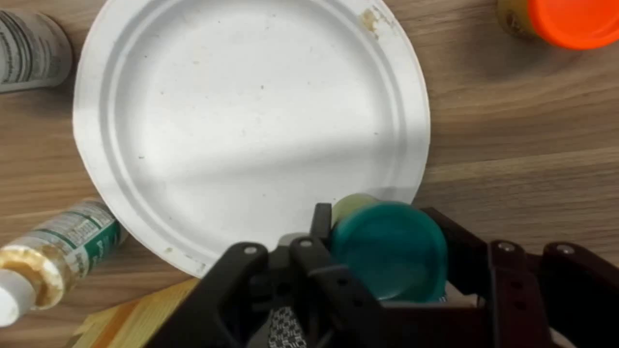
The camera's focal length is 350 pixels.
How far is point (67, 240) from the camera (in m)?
0.206
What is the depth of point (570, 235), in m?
0.252
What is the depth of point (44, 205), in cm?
26.5
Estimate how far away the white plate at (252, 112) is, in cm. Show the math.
True size ≈ 22.0 cm
Edges: (75, 137), (428, 137)
Size in the image = 428 − 75 = 353 px
Depth = focal length × true size / size in the image = 350 × 22.0 / 353 = 21.8 cm
